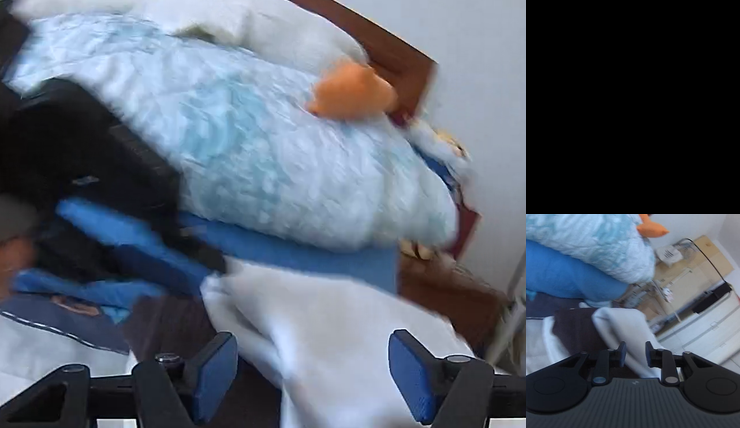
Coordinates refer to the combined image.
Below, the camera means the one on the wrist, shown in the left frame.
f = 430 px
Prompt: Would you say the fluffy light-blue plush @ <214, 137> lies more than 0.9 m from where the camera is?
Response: No

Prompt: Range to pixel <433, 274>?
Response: 1.004 m

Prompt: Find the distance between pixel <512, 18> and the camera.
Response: 1.200 m

